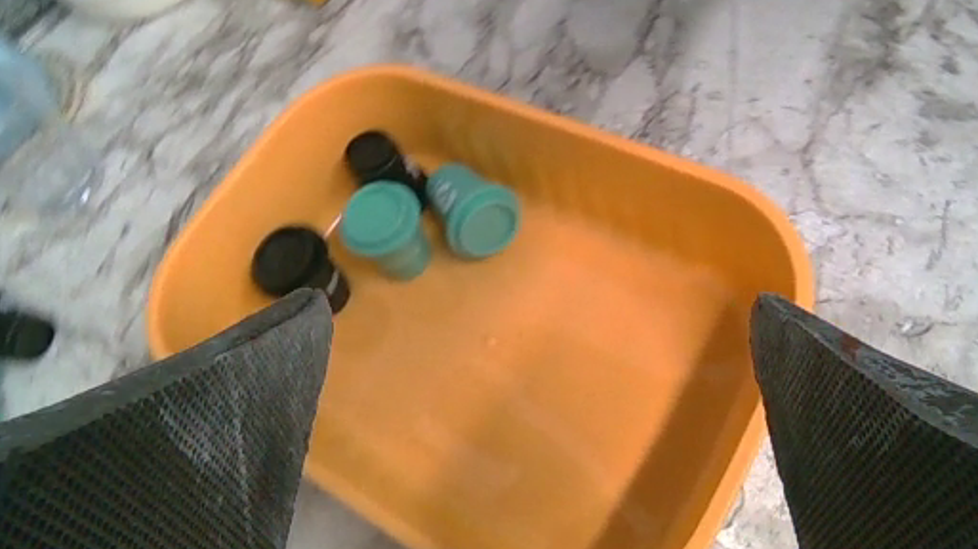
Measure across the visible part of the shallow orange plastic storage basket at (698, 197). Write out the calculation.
True size ≈ 16.4 cm
Edge pixels: (367, 517), (606, 131)
Apparent size = √((606 − 367)² + (517 − 131)²) = 454 px
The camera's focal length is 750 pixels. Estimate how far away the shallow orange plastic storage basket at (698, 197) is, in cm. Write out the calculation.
Distance = focal length × true size ÷ apparent size = 750 × 16.4 ÷ 454 = 27.1 cm
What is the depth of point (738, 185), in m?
0.271
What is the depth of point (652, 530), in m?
0.275
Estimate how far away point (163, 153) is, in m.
0.438
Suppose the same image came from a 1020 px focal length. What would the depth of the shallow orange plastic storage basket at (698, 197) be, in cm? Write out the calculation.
Distance = focal length × true size ÷ apparent size = 1020 × 16.4 ÷ 454 = 36.8 cm
